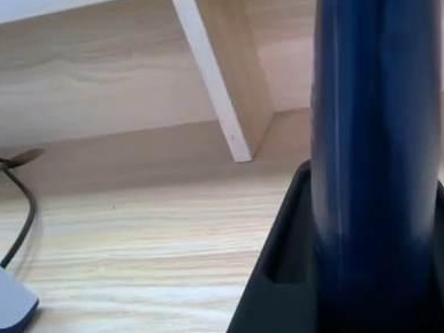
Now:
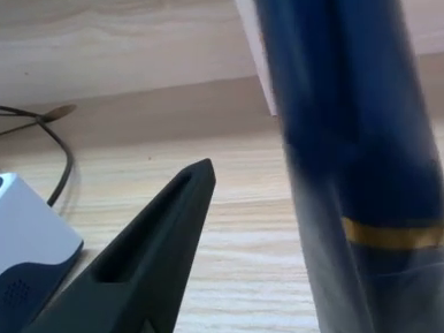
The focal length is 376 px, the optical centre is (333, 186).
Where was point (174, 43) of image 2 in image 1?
[142, 89]
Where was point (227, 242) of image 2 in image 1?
[183, 298]
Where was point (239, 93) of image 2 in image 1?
[206, 138]
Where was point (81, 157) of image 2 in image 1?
[44, 205]
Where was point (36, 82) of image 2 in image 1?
[3, 126]
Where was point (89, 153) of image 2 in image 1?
[53, 202]
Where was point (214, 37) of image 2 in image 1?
[181, 84]
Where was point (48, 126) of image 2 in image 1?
[13, 172]
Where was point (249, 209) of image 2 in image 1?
[206, 262]
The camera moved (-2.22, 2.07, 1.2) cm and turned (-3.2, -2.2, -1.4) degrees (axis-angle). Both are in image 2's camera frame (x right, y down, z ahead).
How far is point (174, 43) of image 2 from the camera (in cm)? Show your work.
In image 1: (142, 89)
Lens distortion: small
Without the rotation = (142, 89) rotated by (3.2, 2.2, 1.4) degrees = (160, 64)
Parallax in y = 64 - 43 = 21 px
Pixels from centre = 64 - 186 = -122 px
Depth = (focal length * move down - pixels from centre * move ahead) / parallax = (376 * 2.07 - (-122) * 1.2) / 21 = (778.32 - (-146.4)) / 21 = 924.72 / 21 = 44.0 cm
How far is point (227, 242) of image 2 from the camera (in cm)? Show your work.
In image 1: (183, 298)
Lens distortion: small
Without the rotation = (183, 298) rotated by (3.2, 2.2, 1.4) degrees = (199, 271)
Parallax in y = 271 - 242 = 29 px
Pixels from centre = 271 - 186 = 85 px
Depth = (focal length * move down - pixels from centre * move ahead) / parallax = (376 * 2.07 - 85 * 1.2) / 29 = (778.32 - 102) / 29 = 676.32 / 29 = 23.3 cm
